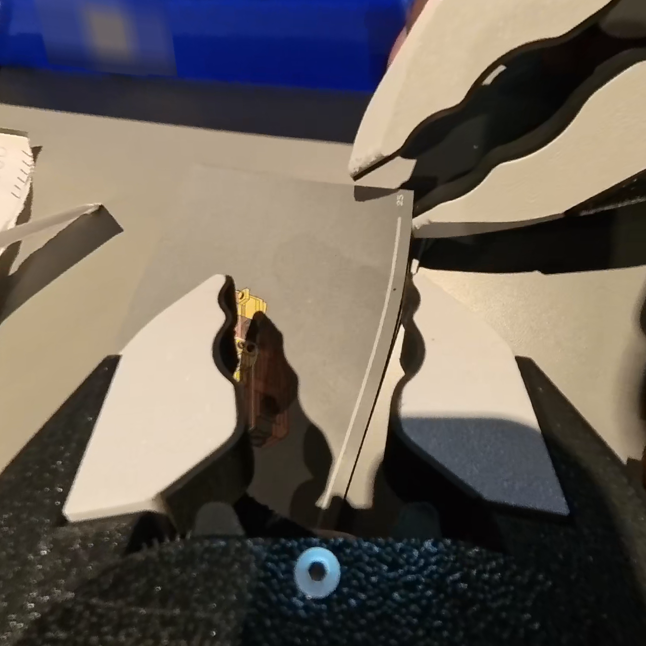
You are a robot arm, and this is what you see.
In terms of distance from the camera, does the spot at pixel (42, 246) exceed the spot at pixel (547, 248)? Return a boolean.
Answer:
True
the camera and the grey instruction booklet page at (310, 237) more than 80 mm apart? Return a boolean.
Answer:
True
the depth at the spot at pixel (354, 268), in mm? Digits only.
Answer:
167
Is the spot at pixel (629, 493) or is the spot at pixel (614, 240) the farther one from the camera?
Answer:
spot at pixel (614, 240)
Between the spot at pixel (591, 416) and the spot at pixel (620, 95), what's closest to the camera?
Answer:
spot at pixel (620, 95)
